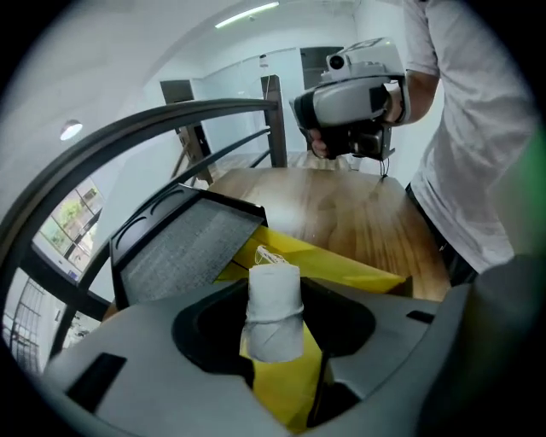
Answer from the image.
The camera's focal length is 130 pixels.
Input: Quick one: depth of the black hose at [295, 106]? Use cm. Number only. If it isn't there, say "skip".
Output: skip
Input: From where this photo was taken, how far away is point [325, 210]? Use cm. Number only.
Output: 26.4
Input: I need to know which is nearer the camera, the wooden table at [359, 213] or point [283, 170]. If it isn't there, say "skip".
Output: wooden table at [359, 213]
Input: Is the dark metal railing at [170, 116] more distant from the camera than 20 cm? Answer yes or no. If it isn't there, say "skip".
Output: yes
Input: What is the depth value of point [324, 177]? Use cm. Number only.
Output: 35.6
